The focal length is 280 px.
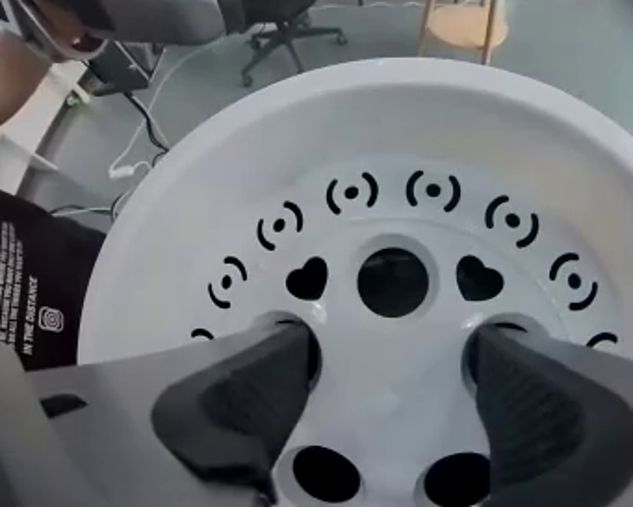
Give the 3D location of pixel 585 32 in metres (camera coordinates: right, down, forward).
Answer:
(2.064, -1.701, 1.135)

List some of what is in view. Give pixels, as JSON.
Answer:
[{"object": "tray", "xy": [424, 173]}]

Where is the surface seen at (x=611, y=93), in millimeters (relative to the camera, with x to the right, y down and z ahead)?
(1879, -973, 998)

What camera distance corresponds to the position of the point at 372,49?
1465mm

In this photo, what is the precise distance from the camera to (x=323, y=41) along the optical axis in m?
1.57

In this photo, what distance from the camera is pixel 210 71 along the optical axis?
5.915 feet

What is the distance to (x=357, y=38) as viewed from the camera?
4.995 feet

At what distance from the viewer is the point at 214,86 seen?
174.1cm

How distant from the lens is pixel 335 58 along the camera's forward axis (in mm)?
1502

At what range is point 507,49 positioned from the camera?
1.29 metres

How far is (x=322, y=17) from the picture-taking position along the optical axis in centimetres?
166.6
